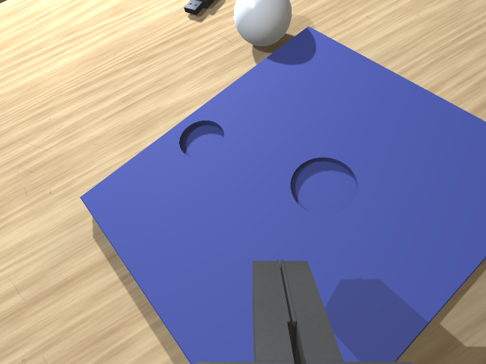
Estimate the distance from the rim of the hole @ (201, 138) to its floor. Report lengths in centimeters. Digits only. 0.5
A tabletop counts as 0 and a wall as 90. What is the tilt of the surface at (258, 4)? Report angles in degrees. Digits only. 38
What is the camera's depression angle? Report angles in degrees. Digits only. 60
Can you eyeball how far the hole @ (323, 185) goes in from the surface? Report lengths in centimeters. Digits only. 0.4
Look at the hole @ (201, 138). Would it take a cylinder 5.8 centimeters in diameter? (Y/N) N
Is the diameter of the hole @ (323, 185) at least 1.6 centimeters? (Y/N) Y
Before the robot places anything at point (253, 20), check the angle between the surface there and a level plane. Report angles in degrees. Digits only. 65
